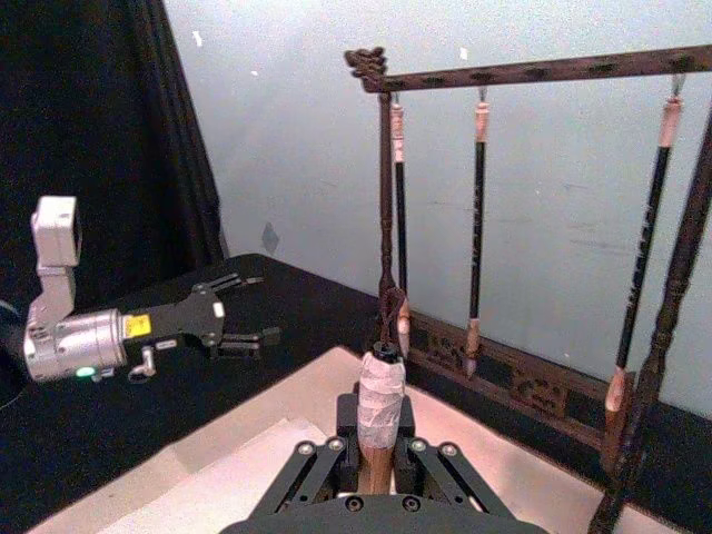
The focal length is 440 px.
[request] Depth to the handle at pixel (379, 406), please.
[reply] Approximately 5.1in.
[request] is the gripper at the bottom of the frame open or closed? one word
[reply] Closed
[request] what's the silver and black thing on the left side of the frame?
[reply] It's another robot arm with a two-finger gripper on its end.
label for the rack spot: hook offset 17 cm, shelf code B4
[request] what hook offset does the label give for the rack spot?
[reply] The hook offset is 17 cm.
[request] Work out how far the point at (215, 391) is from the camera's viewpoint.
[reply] Approximately 21.7in.
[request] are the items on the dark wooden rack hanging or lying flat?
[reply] hanging vertically
